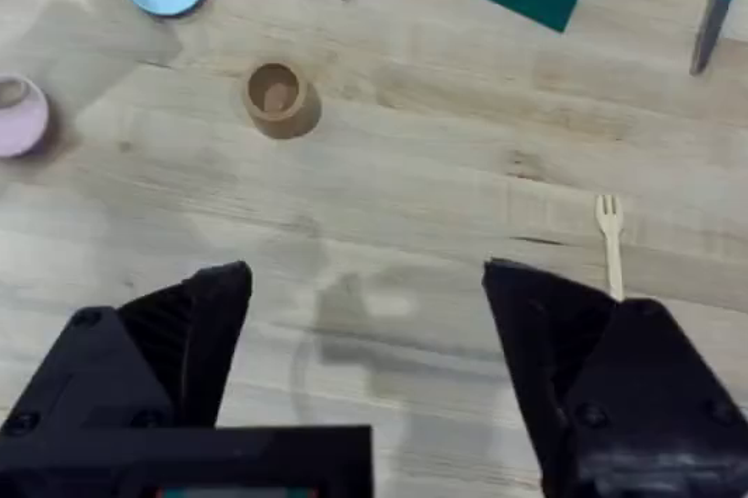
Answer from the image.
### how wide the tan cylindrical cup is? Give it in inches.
2.3 in.

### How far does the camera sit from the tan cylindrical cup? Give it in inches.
18.4 in.

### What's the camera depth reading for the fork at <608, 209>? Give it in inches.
19.6 in.

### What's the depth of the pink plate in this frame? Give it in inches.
18.7 in.

